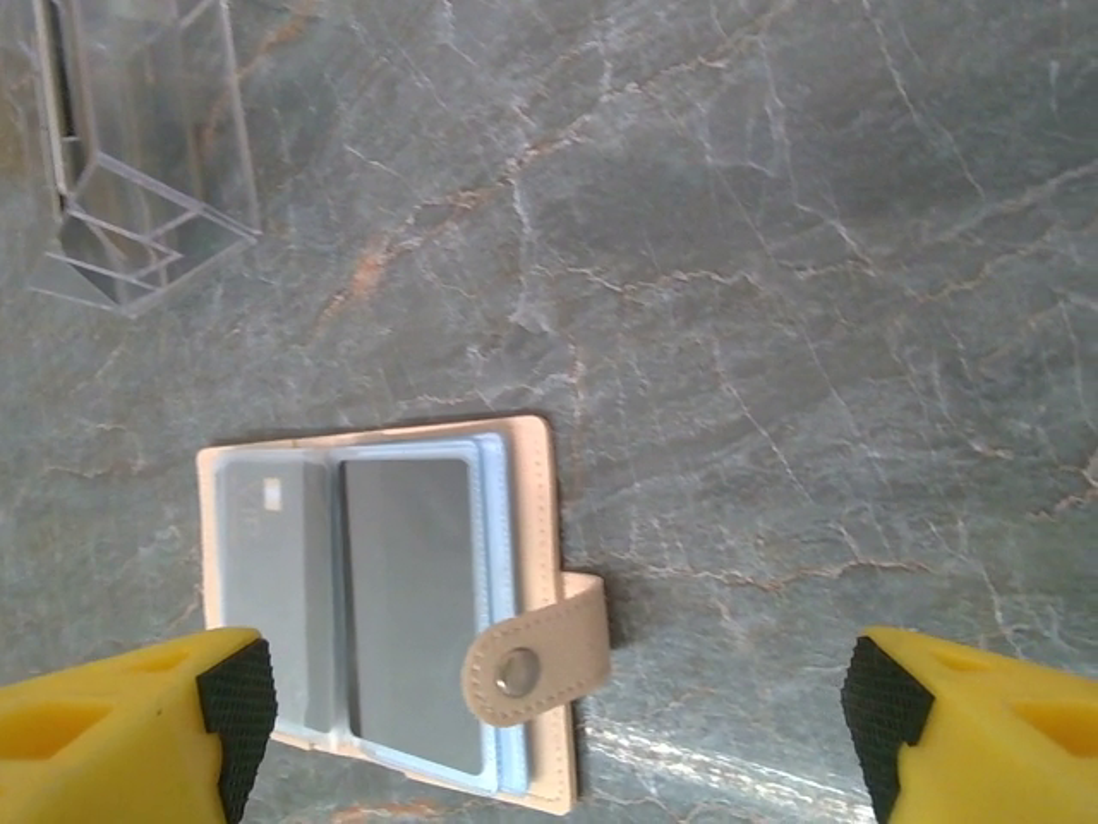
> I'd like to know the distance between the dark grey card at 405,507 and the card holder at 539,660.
I get 67 millimeters.
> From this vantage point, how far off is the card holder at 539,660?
Around 150 millimeters.
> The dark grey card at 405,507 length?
85 millimeters, roughly.
